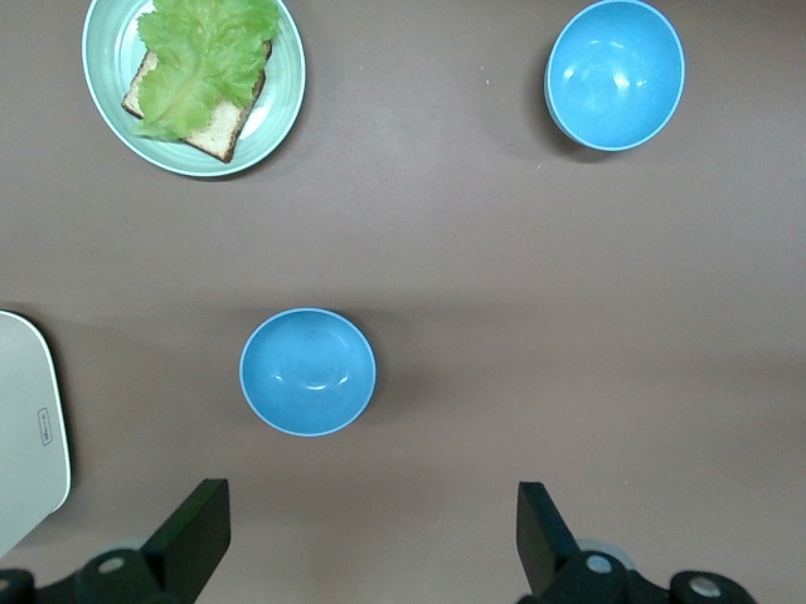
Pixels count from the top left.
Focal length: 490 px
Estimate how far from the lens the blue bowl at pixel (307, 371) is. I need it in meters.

0.529 m

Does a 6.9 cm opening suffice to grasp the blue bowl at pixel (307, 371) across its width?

no

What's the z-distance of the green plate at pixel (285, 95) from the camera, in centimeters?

47.1 cm

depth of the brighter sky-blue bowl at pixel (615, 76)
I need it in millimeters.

490 mm

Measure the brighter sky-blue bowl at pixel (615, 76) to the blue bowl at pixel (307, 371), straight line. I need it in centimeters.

44.2 cm

